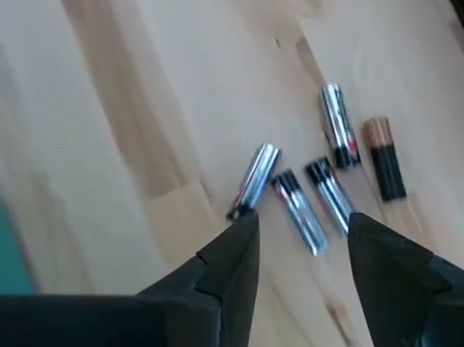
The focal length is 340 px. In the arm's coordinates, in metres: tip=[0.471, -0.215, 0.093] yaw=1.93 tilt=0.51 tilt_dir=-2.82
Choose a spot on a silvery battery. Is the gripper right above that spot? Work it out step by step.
Silvery battery: at (291, 196)
Going straight down, the gripper lands at: (283, 226)
Offset right in the image ≈ 0.004 m
Offset up in the image ≈ 0.017 m
Image right, in the arm's axes = (cos(yaw), sin(yaw)) = (cos(1.93), sin(1.93)) = (-0.352, 0.936)
Image up, in the arm's axes = (-sin(yaw), cos(yaw)) = (-0.936, -0.352)
Move = offset right × image right + offset up × image up = 0.004 × (-0.352, 0.936) + 0.017 × (-0.936, -0.352) = (-0.017, -0.002) m
Target = tip + move = (0.471, -0.215) + (-0.017, -0.002) = (0.454, -0.217) m
Distance to move = √((-0.017)² + (-0.002)²) = 0.017 m
Lined up (within 0.02 m)? 0.017 < 0.02, so yes
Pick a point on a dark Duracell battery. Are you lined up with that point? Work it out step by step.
Dark Duracell battery: at (376, 126)
Going straight down, the gripper lands at: (283, 226)
Offset right in the image ≈ 0.054 m
Offset up in the image ≈ 0.058 m
Image right, in the arm's axes = (cos(yaw), sin(yaw)) = (cos(1.93), sin(1.93)) = (-0.352, 0.936)
Image up, in the arm's axes = (-sin(yaw), cos(yaw)) = (-0.936, -0.352)
Move = offset right × image right + offset up × image up = 0.054 × (-0.352, 0.936) + 0.058 × (-0.936, -0.352) = (-0.073, 0.030) m
Target = tip + move = (0.471, -0.215) + (-0.073, 0.030) = (0.398, -0.185) m
Distance to move = √((-0.073)² + 0.030²) = 0.079 m
Lined up (within 0.02 m)? 0.079 ≥ 0.02, so no
